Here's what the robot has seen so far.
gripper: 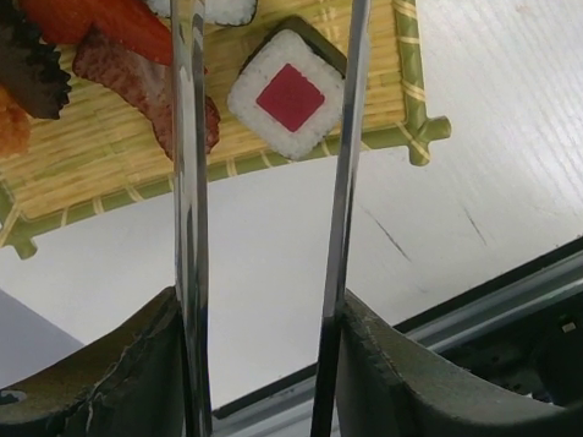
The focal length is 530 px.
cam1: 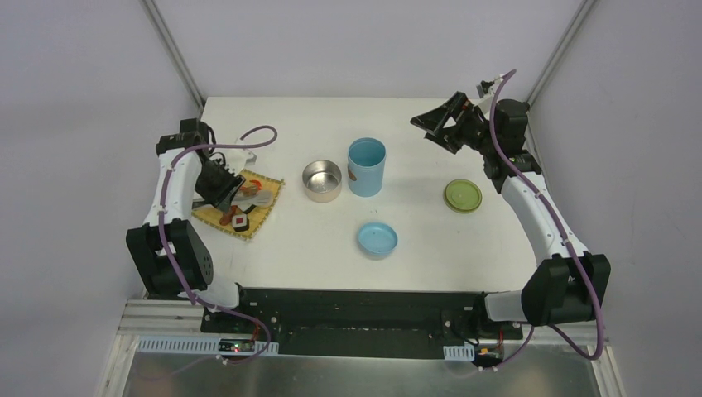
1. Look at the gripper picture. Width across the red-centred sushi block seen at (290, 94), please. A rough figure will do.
Best guess: 4 cm.
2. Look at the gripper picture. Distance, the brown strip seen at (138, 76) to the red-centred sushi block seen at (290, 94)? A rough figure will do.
I get 6 cm.
